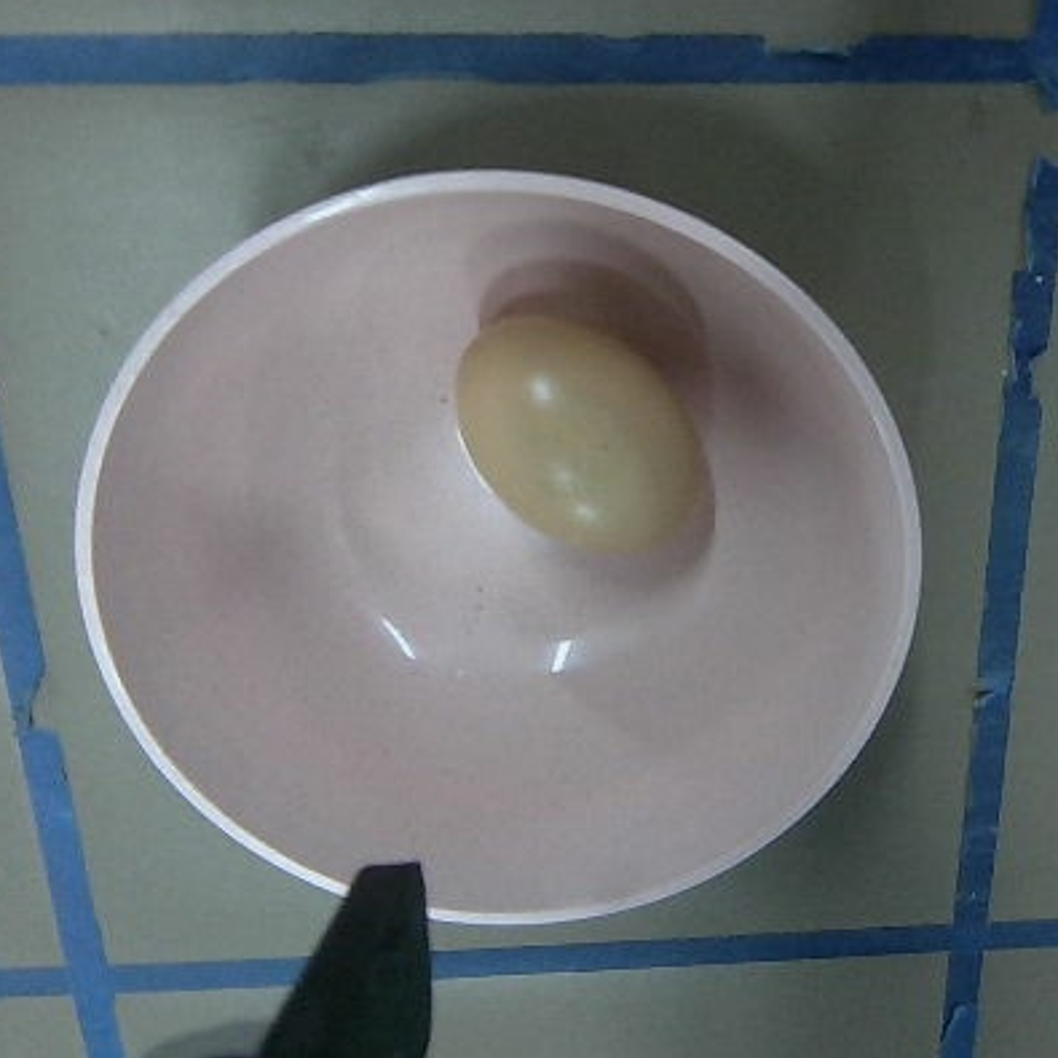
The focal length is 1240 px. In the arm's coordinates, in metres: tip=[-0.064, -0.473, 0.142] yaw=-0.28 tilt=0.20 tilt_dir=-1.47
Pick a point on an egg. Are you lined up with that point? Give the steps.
Egg: at (577, 435)
Where the gripper would land: (714, 535)
Error right in the picture ≈ -0.029 m
Error up in the picture ≈ 0.032 m
Picture right, in the arm's axes = (cos(yaw), sin(yaw)) = (cos(-0.28), sin(-0.28)) = (0.961, -0.276)
Picture up, in the arm's axes = (-sin(yaw), cos(yaw)) = (0.276, 0.961)
Move = error right * picture right + error up * picture up = -0.029 * (0.961, -0.276) + 0.032 * (0.276, 0.961) = (-0.019, 0.039) m
Target = tip + move = (-0.064, -0.473) + (-0.019, 0.039) = (-0.083, -0.434) m
Length of the move = sqrt((-0.019)^2 + 0.039^2) = 0.043 m
Lined up (within 0.02 m)? 0.043 >= 0.02, so no
